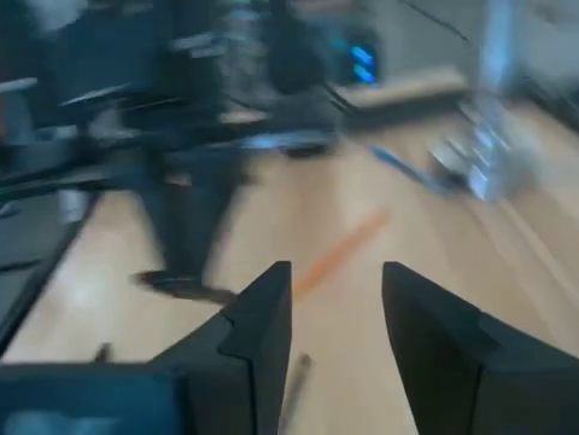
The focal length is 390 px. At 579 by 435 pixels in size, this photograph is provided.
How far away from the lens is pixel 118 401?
3.4 cm

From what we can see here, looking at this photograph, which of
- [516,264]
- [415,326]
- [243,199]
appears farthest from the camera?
[243,199]

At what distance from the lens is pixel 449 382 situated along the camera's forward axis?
0.222ft

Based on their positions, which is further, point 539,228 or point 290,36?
point 290,36

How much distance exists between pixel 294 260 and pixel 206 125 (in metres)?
0.24

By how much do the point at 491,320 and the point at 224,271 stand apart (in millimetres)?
386

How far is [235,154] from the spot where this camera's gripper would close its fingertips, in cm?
13.9

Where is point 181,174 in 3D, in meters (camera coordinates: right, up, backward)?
(-0.060, 0.024, -0.220)

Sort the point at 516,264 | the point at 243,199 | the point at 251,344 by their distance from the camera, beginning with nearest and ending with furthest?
the point at 251,344 → the point at 516,264 → the point at 243,199

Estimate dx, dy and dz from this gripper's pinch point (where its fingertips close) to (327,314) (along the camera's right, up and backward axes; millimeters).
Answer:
(20, -72, -251)

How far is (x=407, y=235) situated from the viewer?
0.42 metres

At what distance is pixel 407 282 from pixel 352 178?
0.45m

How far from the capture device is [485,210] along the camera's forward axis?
423 millimetres

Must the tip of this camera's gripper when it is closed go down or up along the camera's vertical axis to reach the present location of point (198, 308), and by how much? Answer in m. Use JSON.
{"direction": "down", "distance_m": 0.074}

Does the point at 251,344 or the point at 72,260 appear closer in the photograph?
the point at 251,344

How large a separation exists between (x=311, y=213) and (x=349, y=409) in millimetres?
248

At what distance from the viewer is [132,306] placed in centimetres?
42.3

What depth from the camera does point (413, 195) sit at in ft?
1.55

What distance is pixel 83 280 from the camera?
474 mm

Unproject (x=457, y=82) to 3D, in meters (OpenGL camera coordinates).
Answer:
(0.292, 0.233, -0.657)

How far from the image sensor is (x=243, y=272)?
0.43 meters

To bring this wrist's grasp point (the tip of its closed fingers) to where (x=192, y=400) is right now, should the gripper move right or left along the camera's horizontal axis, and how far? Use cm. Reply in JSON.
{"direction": "left", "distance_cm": 2.4}

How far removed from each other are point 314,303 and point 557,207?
283 millimetres

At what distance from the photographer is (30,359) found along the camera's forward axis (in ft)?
1.29

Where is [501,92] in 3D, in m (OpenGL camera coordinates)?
(0.235, 0.139, -0.419)

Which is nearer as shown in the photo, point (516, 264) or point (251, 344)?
point (251, 344)

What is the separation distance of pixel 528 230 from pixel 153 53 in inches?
14.96
